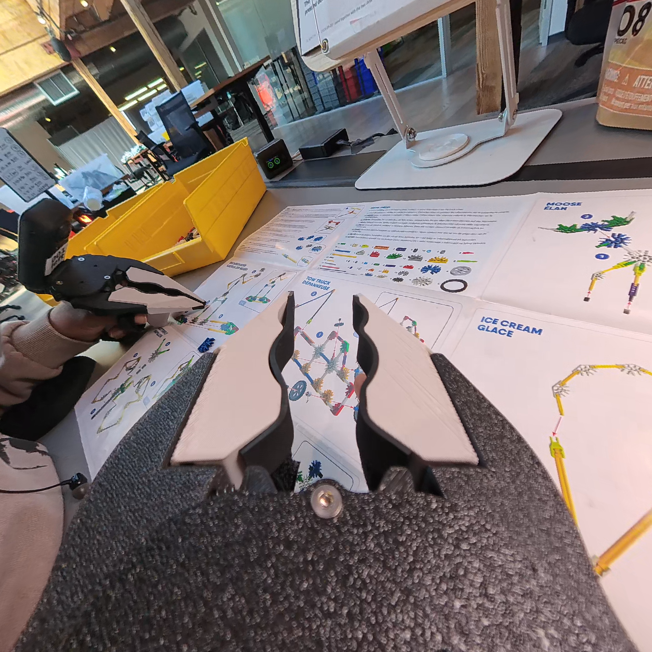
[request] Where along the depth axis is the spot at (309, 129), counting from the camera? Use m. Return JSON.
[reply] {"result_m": 4.134}
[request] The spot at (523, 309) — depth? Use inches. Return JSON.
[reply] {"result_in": 7.3}
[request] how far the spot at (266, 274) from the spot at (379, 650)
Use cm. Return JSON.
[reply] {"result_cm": 35.5}
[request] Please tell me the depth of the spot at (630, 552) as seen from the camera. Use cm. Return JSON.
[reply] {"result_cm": 10.3}
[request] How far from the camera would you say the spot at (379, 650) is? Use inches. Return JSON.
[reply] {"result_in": 1.4}
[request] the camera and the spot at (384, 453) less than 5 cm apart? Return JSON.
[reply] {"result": false}
